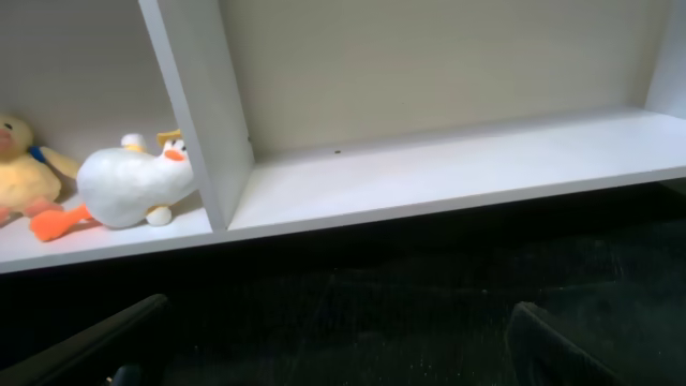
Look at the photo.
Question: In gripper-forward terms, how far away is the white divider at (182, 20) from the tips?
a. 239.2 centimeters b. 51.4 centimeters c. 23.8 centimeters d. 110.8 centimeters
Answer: c.

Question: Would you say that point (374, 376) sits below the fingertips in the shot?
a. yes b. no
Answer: a.

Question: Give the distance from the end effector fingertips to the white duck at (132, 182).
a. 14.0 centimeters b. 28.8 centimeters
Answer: b.

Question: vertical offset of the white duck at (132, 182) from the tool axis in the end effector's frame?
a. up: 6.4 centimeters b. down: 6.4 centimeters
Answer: b.

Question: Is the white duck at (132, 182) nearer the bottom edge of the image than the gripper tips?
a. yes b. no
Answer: b.

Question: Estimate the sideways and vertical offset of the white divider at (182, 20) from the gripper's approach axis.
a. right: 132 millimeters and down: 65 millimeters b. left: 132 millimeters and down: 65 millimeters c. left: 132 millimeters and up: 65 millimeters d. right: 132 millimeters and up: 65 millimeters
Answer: c.

